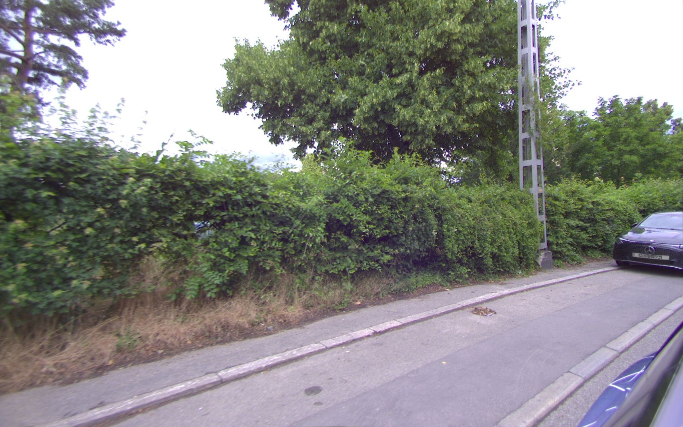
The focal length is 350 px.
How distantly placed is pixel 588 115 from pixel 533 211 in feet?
54.9

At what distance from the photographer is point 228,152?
4637 mm

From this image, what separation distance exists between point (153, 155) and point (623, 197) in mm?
13820

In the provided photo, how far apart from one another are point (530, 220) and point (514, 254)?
1163 millimetres

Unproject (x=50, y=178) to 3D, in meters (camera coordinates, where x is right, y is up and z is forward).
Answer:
(-2.56, 0.26, 3.15)

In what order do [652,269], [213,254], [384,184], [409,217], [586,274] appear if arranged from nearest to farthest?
1. [213,254]
2. [384,184]
3. [409,217]
4. [586,274]
5. [652,269]

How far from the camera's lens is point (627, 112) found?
21108 mm

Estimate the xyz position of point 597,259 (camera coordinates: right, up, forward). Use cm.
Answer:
(740, -138, 1002)

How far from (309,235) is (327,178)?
91 centimetres

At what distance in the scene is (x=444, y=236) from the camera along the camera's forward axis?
657 cm

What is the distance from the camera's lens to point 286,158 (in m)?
4.80

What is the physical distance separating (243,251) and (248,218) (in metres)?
0.39

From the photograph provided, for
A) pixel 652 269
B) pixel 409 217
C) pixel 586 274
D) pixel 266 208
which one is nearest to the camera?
pixel 266 208

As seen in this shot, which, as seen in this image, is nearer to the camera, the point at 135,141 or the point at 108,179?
the point at 108,179

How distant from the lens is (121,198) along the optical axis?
3.42 meters

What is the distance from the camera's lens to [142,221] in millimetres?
3582

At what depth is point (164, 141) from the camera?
3872 mm

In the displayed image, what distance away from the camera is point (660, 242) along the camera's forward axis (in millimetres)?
8271

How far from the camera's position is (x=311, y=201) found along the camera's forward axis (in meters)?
4.64

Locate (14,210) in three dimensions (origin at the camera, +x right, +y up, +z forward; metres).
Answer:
(-2.79, -0.01, 3.06)

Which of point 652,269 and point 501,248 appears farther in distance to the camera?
point 652,269

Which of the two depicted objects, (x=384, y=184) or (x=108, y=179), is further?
(x=384, y=184)

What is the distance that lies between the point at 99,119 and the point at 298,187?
250 cm
